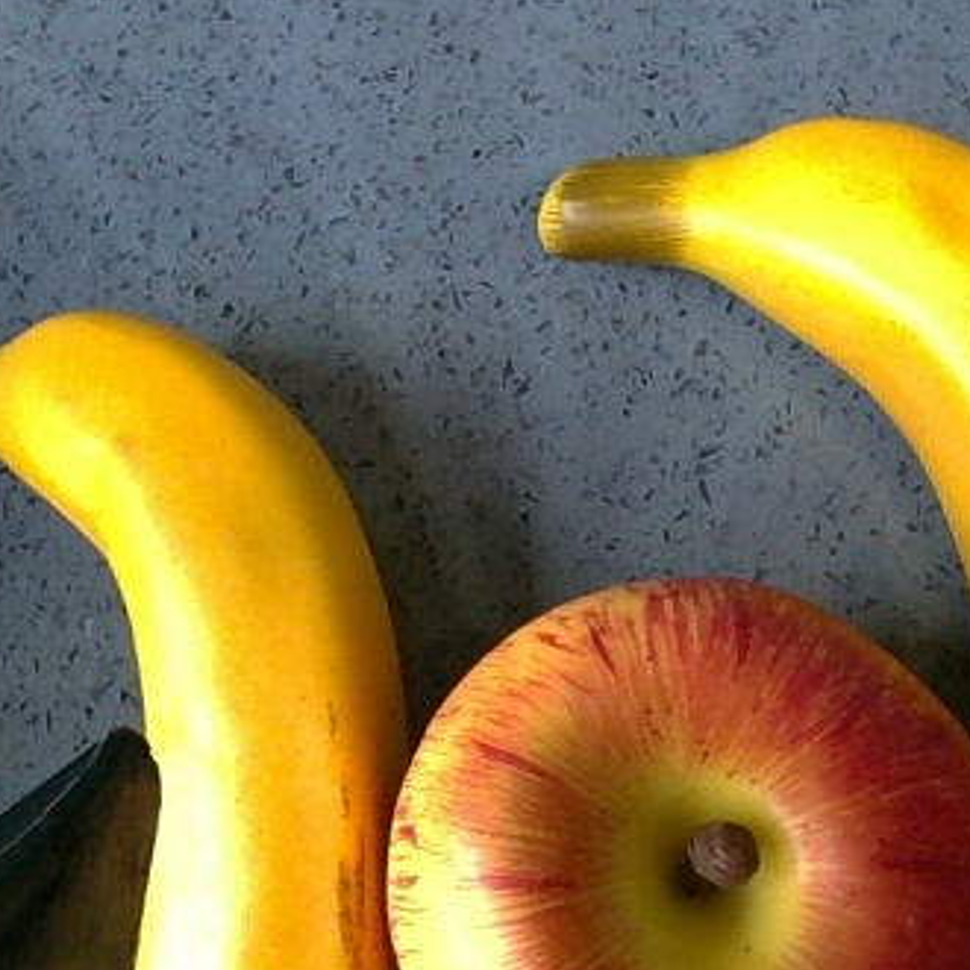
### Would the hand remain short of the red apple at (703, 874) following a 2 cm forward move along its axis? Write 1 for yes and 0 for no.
0

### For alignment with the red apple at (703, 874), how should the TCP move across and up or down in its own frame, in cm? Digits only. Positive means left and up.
(-1.0, -2.2)

